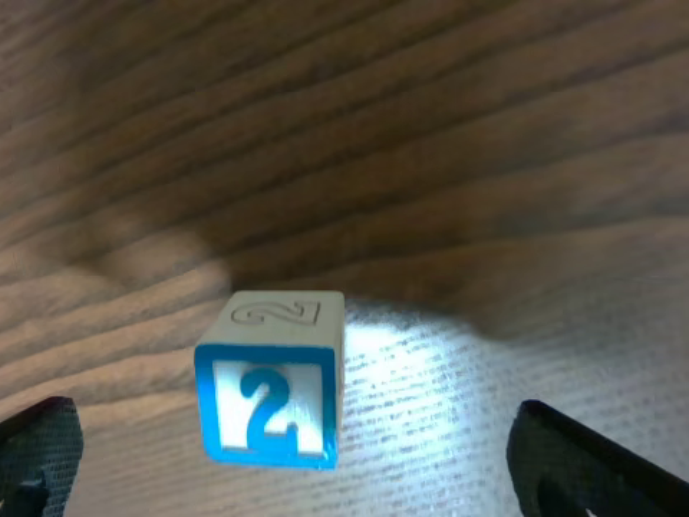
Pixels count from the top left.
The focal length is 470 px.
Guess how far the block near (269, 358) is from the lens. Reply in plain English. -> Around 3.7 inches.
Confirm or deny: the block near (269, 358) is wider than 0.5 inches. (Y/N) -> Y.
